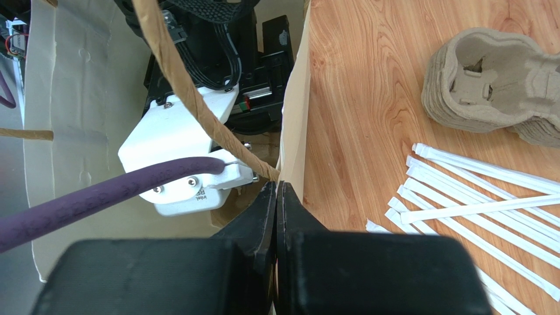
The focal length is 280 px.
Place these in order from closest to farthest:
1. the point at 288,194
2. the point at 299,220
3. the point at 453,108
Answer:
the point at 299,220 < the point at 288,194 < the point at 453,108

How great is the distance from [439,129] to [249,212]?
37.5 centimetres

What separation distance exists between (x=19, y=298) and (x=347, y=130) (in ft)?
1.667

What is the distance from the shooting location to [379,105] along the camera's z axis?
395 mm

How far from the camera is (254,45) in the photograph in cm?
18.7

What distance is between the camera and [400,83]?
1.300 feet

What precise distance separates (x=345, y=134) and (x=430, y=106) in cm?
10.9

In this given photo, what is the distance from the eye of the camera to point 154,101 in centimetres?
18.8

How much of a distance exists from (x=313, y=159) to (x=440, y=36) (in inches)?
10.02

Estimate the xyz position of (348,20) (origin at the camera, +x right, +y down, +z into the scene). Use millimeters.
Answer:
(104, -198, 409)

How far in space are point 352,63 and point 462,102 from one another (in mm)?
149

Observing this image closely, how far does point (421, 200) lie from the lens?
376 mm

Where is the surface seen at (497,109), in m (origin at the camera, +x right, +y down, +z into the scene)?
(0.260, -0.056, 0.329)

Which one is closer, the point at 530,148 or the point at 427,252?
the point at 427,252

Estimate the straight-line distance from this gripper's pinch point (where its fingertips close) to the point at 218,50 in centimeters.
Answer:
9.1

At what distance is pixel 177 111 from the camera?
0.172 m

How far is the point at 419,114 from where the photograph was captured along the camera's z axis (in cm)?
39.1

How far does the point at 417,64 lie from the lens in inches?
15.65

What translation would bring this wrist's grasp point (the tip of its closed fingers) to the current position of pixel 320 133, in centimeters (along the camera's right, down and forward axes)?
(6.3, -4.9, 24.6)

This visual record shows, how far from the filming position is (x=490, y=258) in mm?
367

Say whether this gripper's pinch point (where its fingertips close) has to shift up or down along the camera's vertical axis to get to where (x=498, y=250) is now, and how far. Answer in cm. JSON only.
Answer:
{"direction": "down", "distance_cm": 10.6}

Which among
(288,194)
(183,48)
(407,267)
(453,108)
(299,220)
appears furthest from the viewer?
(453,108)

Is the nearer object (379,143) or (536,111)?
(536,111)

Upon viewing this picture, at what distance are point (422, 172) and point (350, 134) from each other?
108 mm

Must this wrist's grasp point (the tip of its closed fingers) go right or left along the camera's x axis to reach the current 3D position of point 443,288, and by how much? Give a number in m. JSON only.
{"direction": "right", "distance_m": 0.019}

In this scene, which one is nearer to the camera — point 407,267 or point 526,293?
point 407,267

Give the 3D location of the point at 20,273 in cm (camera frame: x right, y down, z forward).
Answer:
(-35.3, 16.2, 38.7)
